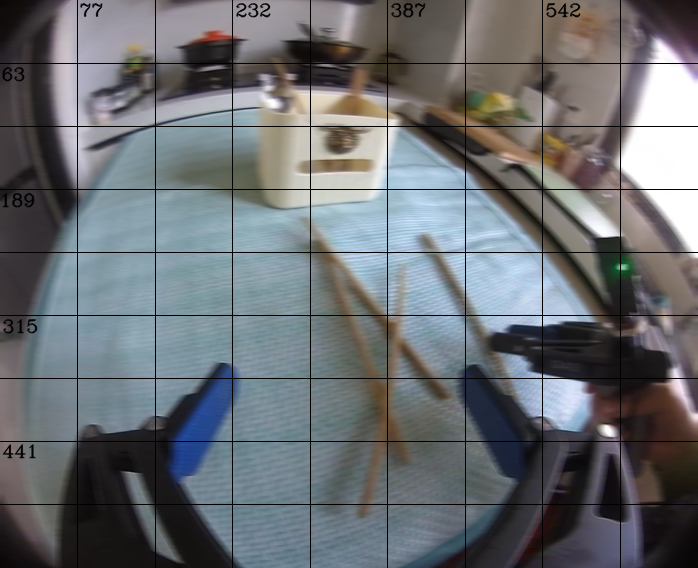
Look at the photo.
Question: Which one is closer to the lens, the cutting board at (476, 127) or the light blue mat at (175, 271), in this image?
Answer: light blue mat

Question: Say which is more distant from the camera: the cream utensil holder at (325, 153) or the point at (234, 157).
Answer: point at (234, 157)

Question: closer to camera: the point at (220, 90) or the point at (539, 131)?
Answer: point at (220, 90)

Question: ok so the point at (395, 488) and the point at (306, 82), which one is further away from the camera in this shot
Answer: point at (306, 82)

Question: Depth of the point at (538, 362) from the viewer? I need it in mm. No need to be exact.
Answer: 157

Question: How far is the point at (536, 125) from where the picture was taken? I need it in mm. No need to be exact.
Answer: 674

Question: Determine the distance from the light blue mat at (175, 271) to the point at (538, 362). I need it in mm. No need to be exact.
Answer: 340

